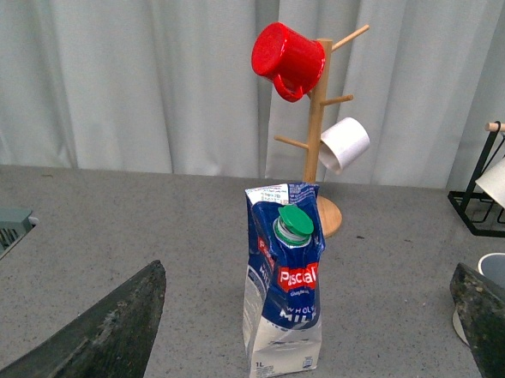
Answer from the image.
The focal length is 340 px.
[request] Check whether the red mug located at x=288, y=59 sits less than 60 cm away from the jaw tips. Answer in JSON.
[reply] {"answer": true}
